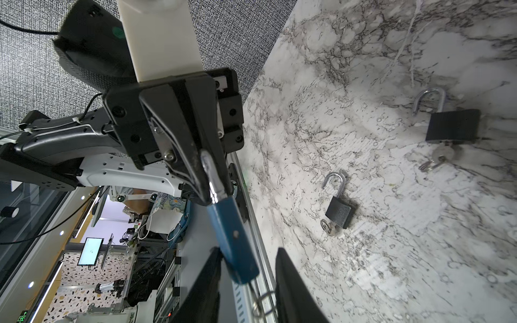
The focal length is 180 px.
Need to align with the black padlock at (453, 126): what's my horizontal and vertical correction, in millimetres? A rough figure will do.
The move is 190 mm right and 34 mm up.
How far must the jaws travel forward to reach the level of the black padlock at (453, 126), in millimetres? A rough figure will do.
The black padlock at (453, 126): 97 mm.
